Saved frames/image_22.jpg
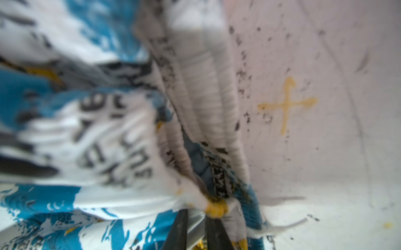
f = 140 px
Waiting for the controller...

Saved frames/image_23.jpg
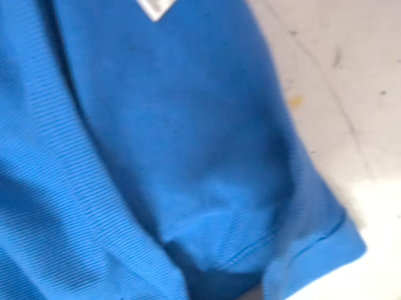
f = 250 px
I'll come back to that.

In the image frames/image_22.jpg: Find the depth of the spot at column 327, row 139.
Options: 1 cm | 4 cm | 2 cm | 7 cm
7 cm
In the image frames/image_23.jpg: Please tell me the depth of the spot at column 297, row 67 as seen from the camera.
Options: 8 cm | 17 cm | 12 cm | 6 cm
12 cm
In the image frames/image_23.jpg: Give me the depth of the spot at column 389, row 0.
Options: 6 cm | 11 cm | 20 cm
11 cm
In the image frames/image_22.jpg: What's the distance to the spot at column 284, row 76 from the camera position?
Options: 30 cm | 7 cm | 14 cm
7 cm
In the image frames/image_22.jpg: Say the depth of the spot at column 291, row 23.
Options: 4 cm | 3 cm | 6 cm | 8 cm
6 cm
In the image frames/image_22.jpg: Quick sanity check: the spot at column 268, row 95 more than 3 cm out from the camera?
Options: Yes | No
Yes
